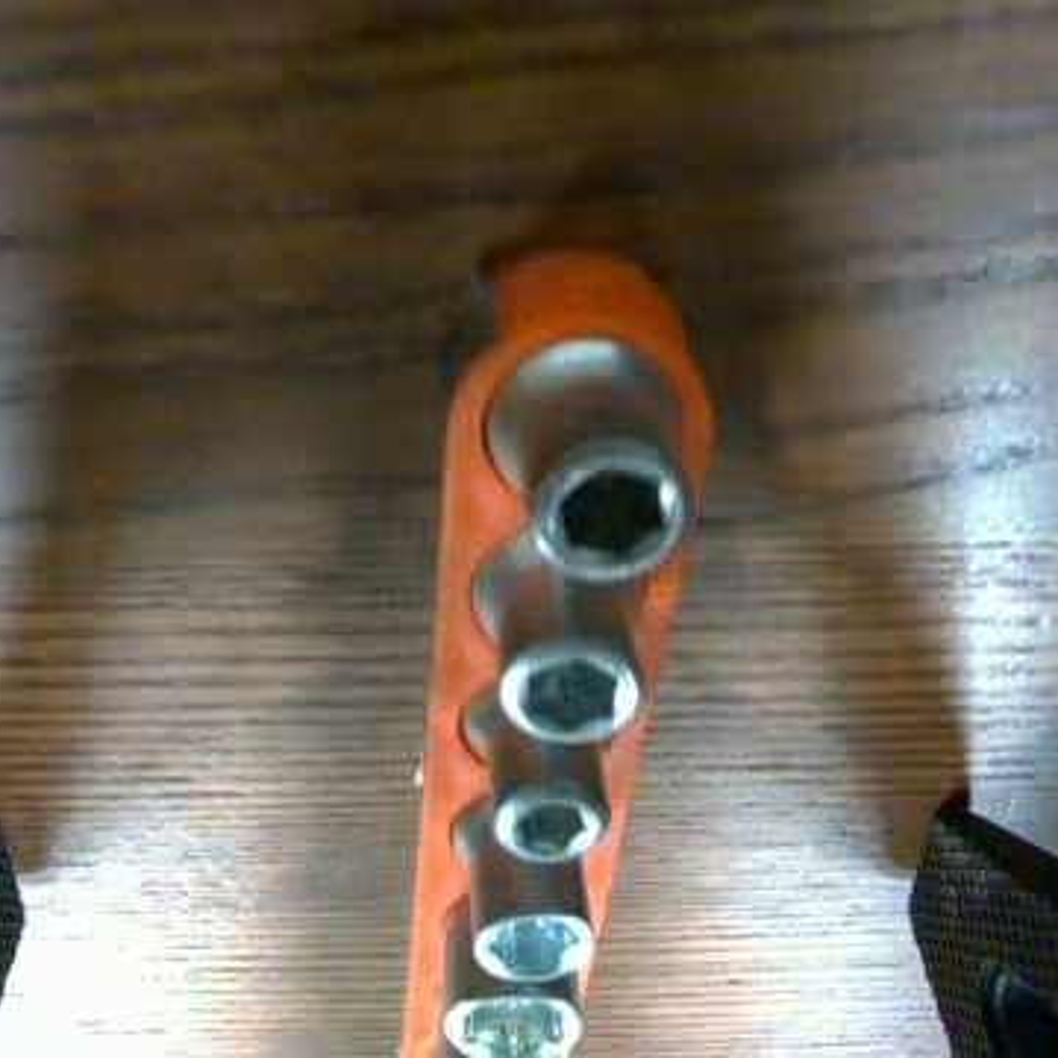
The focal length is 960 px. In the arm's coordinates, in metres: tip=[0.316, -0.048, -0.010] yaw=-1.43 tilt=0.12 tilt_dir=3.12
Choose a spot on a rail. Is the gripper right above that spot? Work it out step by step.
Rail: at (454, 742)
Where the gripper would land: (462, 868)
Offset right in the image ≈ 0.000 m
Offset up in the image ≈ 0.026 m
Image right, in the arm's axes = (cos(yaw), sin(yaw)) = (cos(-1.43), sin(-1.43)) = (0.140, -0.990)
Image up, in the arm's axes = (-sin(yaw), cos(yaw)) = (0.990, 0.140)
Move = offset right · image right + offset up · image up = 0.000 · (0.140, -0.990) + 0.026 · (0.990, 0.140) = (0.026, 0.004) m
Goal = tip + move = (0.316, -0.048) + (0.026, 0.004) = (0.342, -0.044) m
Distance to move = √(0.026² + 0.004²) = 0.026 m
Lined up (within 0.02 m)? 0.026 ≥ 0.02, so no
